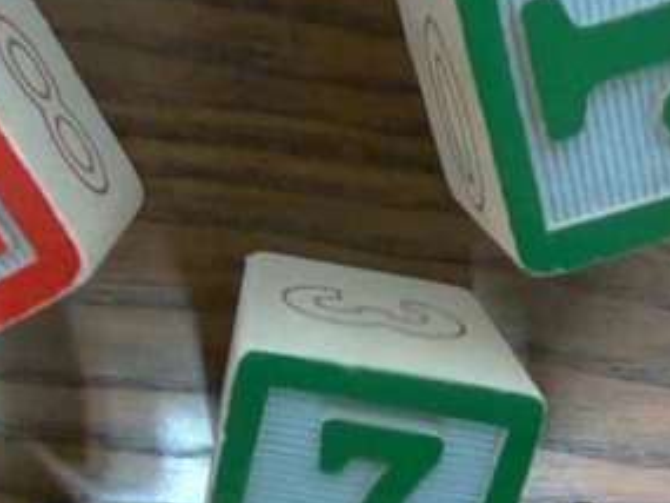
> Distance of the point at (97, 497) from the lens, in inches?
About 4.1 in.
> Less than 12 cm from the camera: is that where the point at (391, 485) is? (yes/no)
Yes.
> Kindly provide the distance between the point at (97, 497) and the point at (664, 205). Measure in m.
About 0.083 m.
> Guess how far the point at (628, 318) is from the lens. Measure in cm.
About 10.3 cm.
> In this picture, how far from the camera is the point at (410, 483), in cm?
About 7.2 cm.
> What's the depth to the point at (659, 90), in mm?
About 64 mm.
